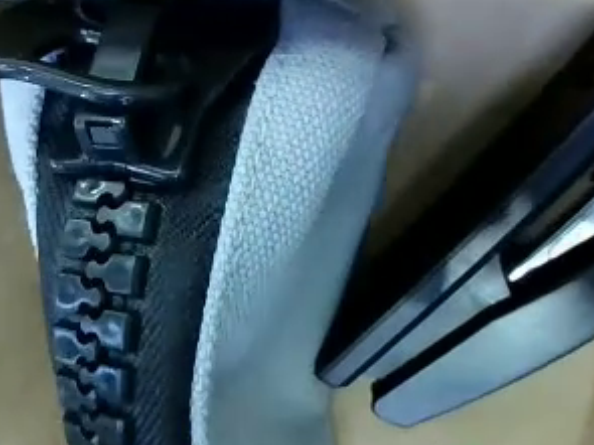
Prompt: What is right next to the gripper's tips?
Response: The pale grey fabric.

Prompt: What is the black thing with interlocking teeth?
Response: It is a chunky black zipper.

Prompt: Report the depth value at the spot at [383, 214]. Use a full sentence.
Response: The camera sees the spot at [383, 214] at a depth of 20 cm.

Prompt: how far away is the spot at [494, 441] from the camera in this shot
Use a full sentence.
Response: The distance from the camera to the spot at [494, 441] is 22 cm.

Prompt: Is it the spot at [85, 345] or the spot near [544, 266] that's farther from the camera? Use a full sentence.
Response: Comparing the spot at [85, 345] with the spot near [544, 266], the object at greater depth is the spot near [544, 266].

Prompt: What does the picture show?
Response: A close-up of a black zipper with pale woven fabric beside it, and dark gripper jaws at the right over a tan surface.

